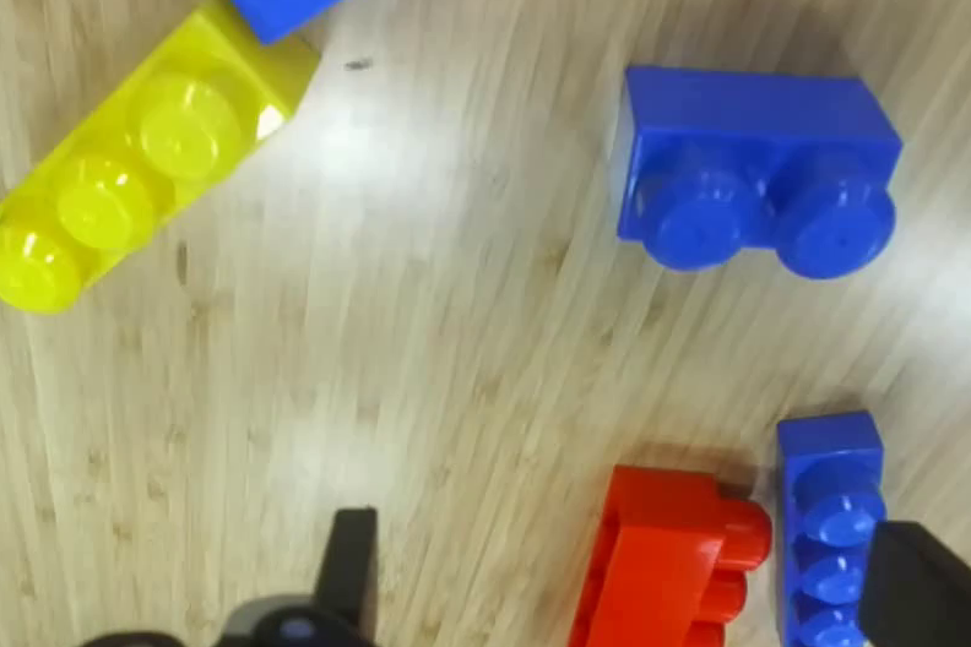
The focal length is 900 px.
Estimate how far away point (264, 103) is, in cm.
21.5
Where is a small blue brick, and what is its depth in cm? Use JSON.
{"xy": [760, 117], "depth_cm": 21.6}
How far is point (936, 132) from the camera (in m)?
0.24
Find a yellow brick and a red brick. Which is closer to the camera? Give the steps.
Yellow brick: at (146, 161), depth ≈ 21.8 cm
Red brick: at (656, 592), depth ≈ 33.5 cm
Depths: 21.8 < 33.5
Closer to the camera: yellow brick
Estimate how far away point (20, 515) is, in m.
0.39
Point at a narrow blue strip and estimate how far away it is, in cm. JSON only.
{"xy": [829, 567], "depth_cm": 31.2}
